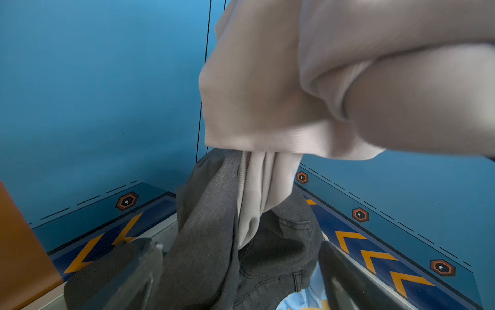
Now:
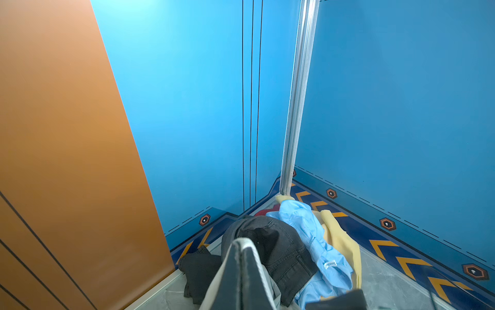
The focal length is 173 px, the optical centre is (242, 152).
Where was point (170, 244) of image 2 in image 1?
[47, 241]
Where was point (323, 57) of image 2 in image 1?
out of view
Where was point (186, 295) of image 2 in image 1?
out of view
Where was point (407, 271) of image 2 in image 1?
[369, 265]
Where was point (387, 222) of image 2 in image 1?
[360, 213]
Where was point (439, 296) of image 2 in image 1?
[396, 290]
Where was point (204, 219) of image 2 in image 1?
[126, 200]
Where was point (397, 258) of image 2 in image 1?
[362, 251]
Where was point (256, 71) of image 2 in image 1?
out of view
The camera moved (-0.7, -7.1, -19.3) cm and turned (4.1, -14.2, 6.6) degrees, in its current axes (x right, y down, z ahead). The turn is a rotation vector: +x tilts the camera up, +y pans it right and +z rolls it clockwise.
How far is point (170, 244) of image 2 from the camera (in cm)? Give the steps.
Same point in image 1: (47, 241)
Lens distortion: small, but non-square pixels can throw off triangulation
Depth ≈ 55.6 cm
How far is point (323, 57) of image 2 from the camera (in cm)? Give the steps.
Same point in image 1: out of view, so can't triangulate
Depth ≈ 60.2 cm
